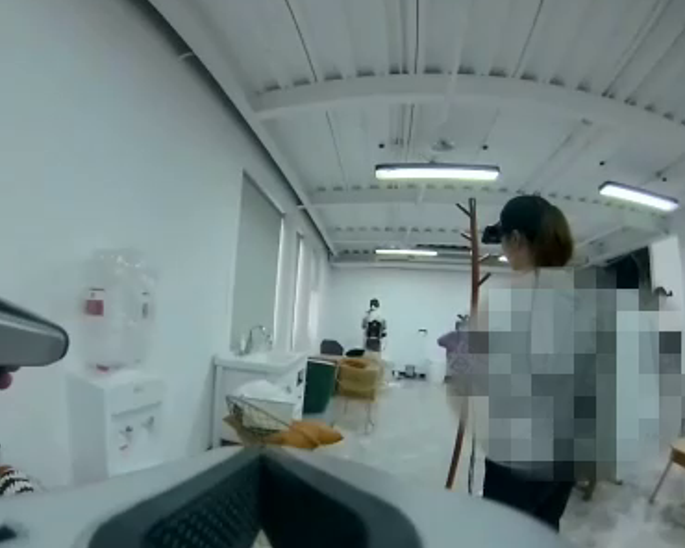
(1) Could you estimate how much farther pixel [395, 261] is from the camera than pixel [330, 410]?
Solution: Looks like 2.23 meters.
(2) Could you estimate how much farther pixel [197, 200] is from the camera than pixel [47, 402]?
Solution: Looks like 1.04 meters.
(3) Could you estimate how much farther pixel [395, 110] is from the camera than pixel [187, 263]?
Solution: Looks like 0.87 meters.
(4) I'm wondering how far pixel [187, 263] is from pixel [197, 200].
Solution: Close to 0.42 meters.
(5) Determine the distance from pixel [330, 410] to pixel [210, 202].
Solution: It comes to 2.81 meters.
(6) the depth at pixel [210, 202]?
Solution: About 1.77 meters from the camera.
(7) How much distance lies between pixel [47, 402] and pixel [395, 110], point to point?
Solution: Just about 3.02 meters.
